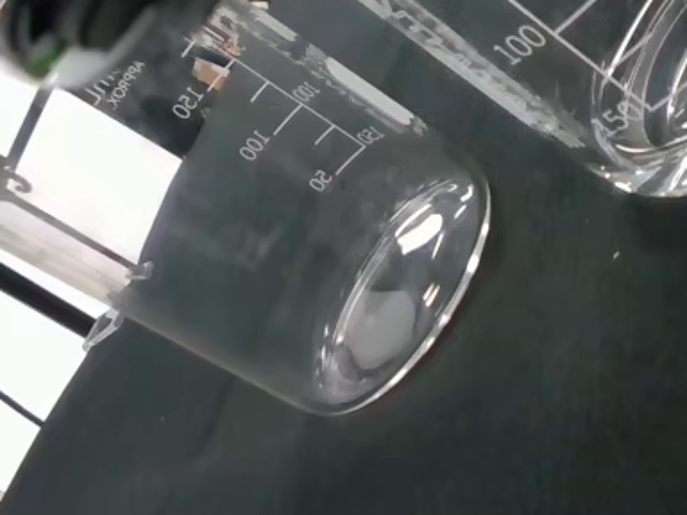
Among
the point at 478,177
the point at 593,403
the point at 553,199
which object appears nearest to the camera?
the point at 593,403

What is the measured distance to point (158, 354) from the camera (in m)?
0.389

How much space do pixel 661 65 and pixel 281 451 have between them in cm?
13.0

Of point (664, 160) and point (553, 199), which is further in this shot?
point (553, 199)

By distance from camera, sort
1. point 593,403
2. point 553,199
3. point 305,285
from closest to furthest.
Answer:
point 593,403
point 553,199
point 305,285

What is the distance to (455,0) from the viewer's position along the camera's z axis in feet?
0.448

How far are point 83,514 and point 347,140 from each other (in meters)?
0.179

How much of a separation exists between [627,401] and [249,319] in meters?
0.110

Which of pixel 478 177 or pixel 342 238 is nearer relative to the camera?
pixel 478 177

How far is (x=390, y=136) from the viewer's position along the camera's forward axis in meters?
0.231

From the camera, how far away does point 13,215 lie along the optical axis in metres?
0.206

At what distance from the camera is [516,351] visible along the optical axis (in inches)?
6.85

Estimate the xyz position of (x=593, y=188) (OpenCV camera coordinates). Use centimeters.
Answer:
(4.2, -1.2, 18.1)

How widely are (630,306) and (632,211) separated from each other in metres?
0.020

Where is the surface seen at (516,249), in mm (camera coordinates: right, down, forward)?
(31, -1, 193)

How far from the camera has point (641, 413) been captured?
138mm

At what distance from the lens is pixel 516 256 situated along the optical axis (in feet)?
0.629

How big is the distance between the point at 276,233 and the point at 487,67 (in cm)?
10.4

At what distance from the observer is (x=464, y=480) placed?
166 mm

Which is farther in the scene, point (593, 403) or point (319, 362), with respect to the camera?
point (319, 362)

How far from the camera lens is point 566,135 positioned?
155mm

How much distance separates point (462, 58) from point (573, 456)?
0.056 metres

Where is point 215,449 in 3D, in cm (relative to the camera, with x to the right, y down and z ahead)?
(-3.2, 4.8, 27.8)
